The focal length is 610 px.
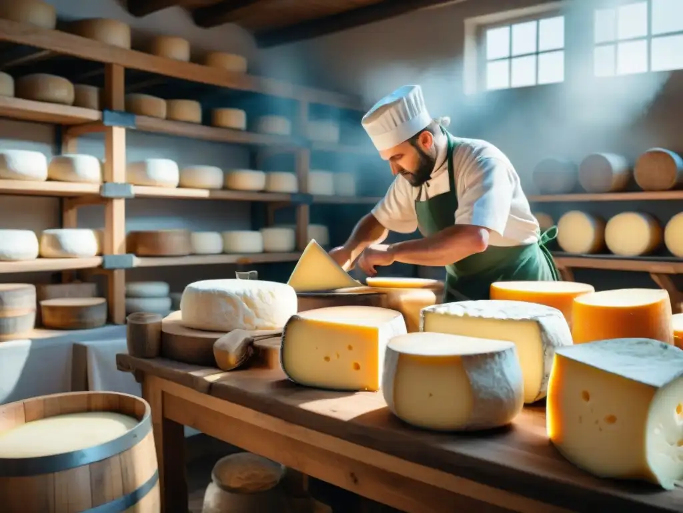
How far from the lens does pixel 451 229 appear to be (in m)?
2.03

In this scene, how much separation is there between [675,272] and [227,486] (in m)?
2.77

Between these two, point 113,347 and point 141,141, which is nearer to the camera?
point 113,347

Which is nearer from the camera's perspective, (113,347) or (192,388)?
(192,388)

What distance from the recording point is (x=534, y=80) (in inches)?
173

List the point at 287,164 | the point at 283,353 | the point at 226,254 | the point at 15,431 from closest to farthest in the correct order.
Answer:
the point at 15,431 < the point at 283,353 < the point at 226,254 < the point at 287,164

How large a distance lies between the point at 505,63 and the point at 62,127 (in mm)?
3051

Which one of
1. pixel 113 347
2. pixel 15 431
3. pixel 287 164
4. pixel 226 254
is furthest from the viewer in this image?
pixel 287 164

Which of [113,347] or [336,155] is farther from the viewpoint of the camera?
[336,155]

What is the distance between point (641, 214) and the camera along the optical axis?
11.9ft

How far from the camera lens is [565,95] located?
13.4 ft

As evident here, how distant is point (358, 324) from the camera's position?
3.96 feet

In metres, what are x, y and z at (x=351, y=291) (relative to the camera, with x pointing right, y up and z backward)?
(0.03, -0.10, -1.68)

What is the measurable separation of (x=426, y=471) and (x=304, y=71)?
16.3ft

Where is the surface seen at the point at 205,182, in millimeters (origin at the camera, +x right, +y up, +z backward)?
(-854, 461, -3848)

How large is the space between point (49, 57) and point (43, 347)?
1602 mm

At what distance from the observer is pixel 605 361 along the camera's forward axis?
88 cm

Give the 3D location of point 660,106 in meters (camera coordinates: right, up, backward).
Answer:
(1.95, 0.92, -3.76)

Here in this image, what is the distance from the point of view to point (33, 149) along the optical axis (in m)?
3.64

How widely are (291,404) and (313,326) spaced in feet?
0.58

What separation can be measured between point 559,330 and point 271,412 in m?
0.56

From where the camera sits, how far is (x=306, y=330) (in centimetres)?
125

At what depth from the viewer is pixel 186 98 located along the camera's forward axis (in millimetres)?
4551
